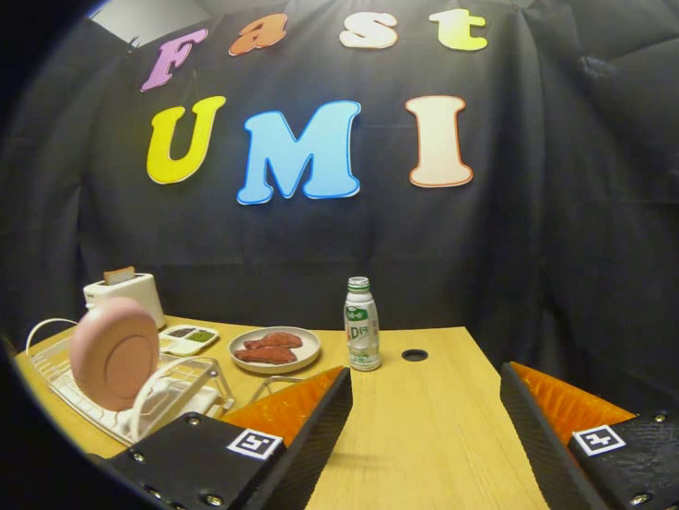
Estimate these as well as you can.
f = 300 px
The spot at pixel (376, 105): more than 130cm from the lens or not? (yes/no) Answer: No.
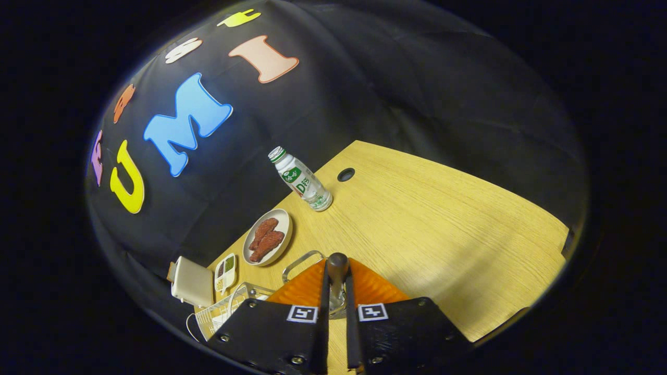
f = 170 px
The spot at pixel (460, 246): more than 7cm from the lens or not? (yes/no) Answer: Yes.
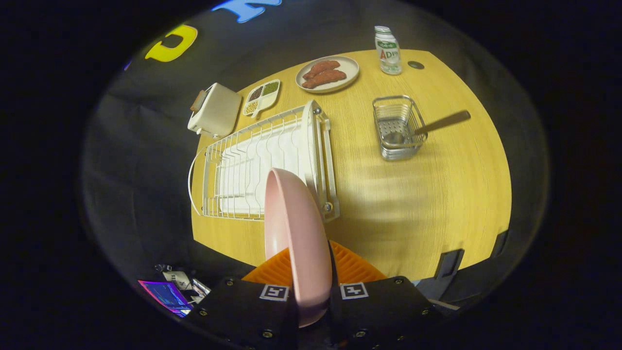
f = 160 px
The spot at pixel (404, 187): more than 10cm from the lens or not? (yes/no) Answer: Yes.
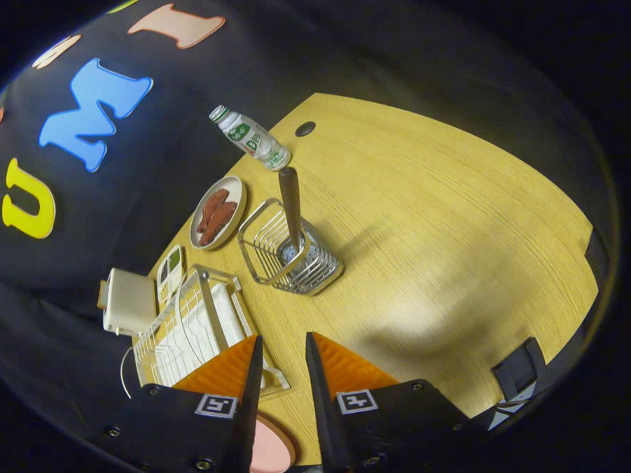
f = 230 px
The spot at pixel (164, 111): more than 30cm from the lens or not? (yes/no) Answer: Yes.
